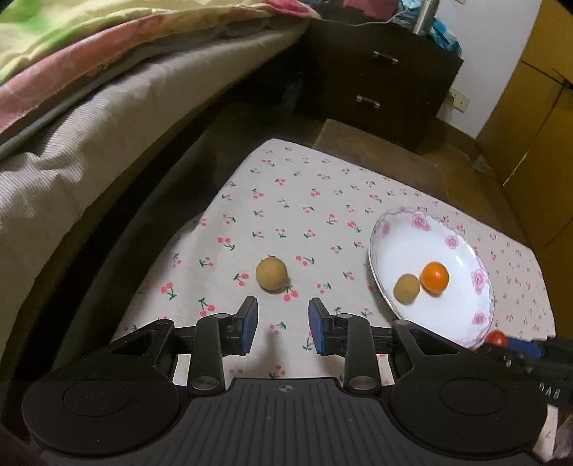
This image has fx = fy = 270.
Guess how far the red fruit seen at <495, 338> is from the lens.
About 7.1 inches

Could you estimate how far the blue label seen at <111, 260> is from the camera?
I can't find the blue label in this picture.

Locate a bed with one point.
<89, 107>

The point at <210, 50> — depth?
About 9.3 inches

